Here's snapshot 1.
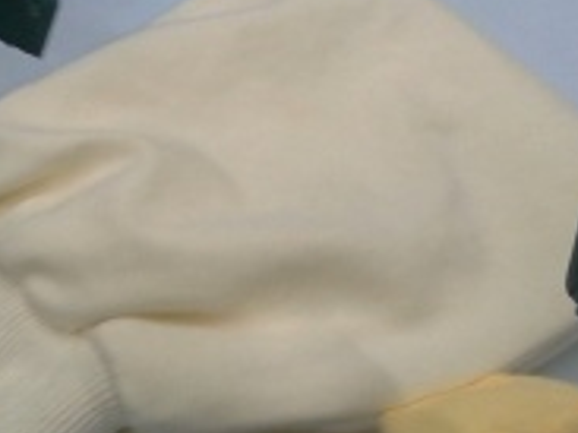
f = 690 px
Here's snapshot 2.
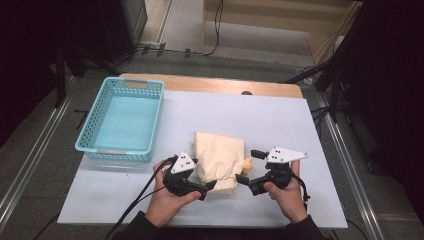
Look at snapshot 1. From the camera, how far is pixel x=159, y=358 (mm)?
142 millimetres.

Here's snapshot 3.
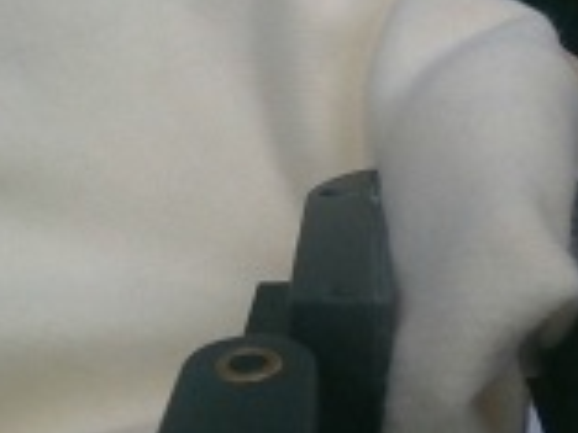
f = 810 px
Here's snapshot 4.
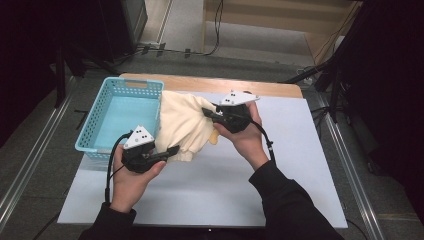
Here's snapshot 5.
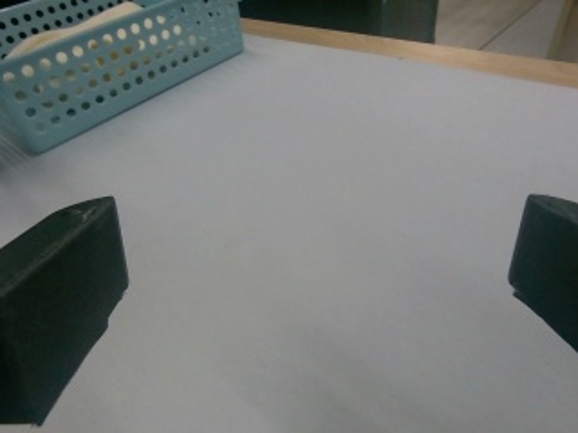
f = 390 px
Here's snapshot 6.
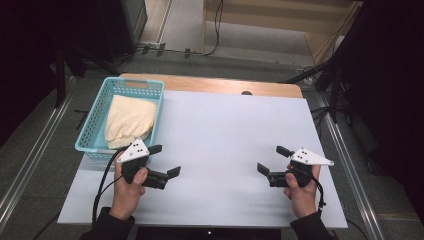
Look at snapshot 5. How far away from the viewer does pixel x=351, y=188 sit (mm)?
270 millimetres.

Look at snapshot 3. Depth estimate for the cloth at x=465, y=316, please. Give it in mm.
77 millimetres.

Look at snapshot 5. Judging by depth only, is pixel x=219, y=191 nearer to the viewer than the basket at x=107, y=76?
Yes.

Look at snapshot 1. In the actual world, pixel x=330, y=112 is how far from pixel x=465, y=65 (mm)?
47 millimetres.

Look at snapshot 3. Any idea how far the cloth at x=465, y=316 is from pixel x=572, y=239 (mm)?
17 millimetres.

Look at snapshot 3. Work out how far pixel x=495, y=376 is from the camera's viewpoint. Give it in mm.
78 millimetres.

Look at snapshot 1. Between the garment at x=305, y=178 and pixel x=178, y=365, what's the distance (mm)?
58 millimetres.

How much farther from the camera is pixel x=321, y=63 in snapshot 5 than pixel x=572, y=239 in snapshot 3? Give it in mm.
351 millimetres.

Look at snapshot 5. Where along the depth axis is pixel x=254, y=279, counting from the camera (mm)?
222 millimetres.

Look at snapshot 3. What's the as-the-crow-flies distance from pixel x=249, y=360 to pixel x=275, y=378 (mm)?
5 millimetres.

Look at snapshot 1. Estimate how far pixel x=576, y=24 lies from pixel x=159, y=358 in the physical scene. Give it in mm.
234 millimetres.

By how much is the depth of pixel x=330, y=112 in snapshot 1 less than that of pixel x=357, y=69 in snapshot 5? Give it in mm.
219 millimetres.

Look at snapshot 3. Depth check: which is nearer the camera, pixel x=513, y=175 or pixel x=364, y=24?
Pixel x=513, y=175.

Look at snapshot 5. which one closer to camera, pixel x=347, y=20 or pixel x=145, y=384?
Pixel x=145, y=384.

